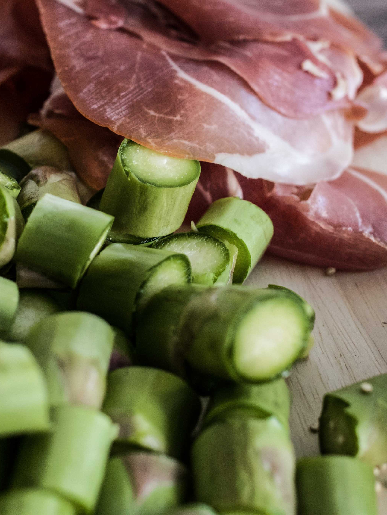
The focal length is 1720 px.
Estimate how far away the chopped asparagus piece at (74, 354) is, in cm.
40.4
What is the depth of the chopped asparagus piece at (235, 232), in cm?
46.1
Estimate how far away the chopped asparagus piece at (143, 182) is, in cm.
45.6
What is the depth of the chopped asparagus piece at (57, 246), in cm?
43.1
